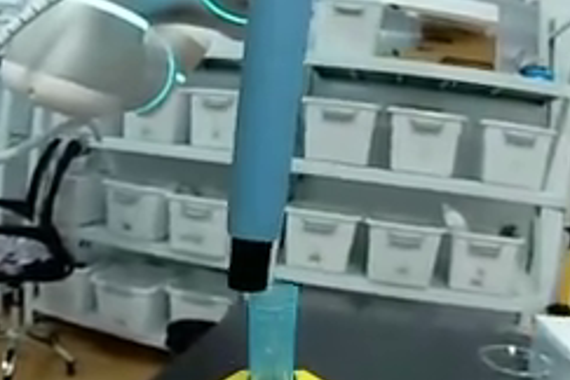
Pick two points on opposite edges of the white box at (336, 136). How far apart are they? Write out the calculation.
Real span ≈ 21.9 cm
Edges: (334, 160), (341, 102)
Apparent span = √((341 - 334)² + (160 - 102)²) = 58 px
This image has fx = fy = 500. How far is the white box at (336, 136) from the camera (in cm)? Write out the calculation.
Distance = focal length · real span / apparent span = 500 · 21.9 / 58 = 188.8 cm
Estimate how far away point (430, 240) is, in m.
1.718
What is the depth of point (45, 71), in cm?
31.6
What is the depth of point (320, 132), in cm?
184.5
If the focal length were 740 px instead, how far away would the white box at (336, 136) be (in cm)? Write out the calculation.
Distance = focal length · real span / apparent span = 740 · 21.9 / 58 = 279.4 cm
